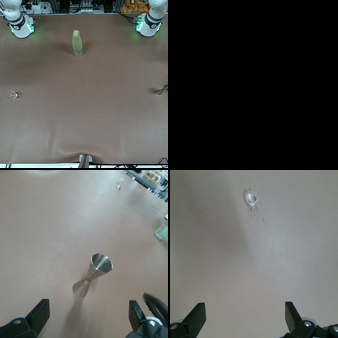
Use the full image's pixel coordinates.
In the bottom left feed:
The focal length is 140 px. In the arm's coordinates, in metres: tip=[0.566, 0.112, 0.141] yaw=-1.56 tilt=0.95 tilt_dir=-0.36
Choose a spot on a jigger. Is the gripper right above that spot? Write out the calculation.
Jigger: at (94, 278)
Going straight down, the gripper lands at: (58, 336)
Error right in the image ≈ 0.038 m
Error up in the image ≈ 0.099 m
Image right, in the arm's axes = (cos(yaw), sin(yaw)) = (cos(-1.56), sin(-1.56)) = (0.011, -1.000)
Image up, in the arm's axes = (-sin(yaw), cos(yaw)) = (1.000, 0.011)
Move = error right × image right + error up × image up = 0.038 × (0.011, -1.000) + 0.099 × (1.000, 0.011) = (0.099, -0.037) m
Target = tip + move = (0.566, 0.112) + (0.099, -0.037) = (0.665, 0.075) m
Distance to move = √(0.099² + (-0.037)²) = 0.106 m
Lined up (within 0.02 m)? 0.106 ≥ 0.02, so no
